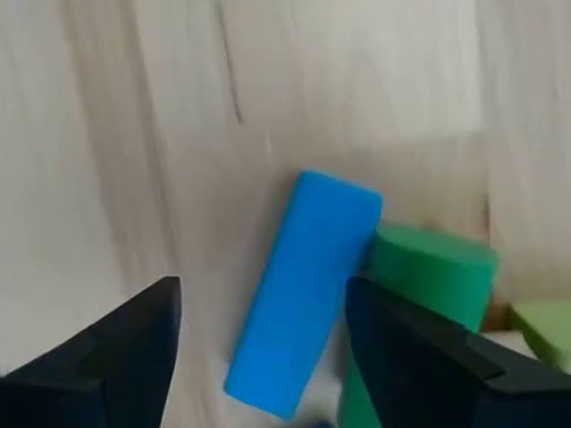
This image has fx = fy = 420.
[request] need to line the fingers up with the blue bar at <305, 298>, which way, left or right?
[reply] right
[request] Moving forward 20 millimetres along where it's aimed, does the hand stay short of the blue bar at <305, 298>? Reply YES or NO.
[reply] NO
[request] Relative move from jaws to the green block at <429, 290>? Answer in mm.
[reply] 37 millimetres right, 7 millimetres up, 8 millimetres back
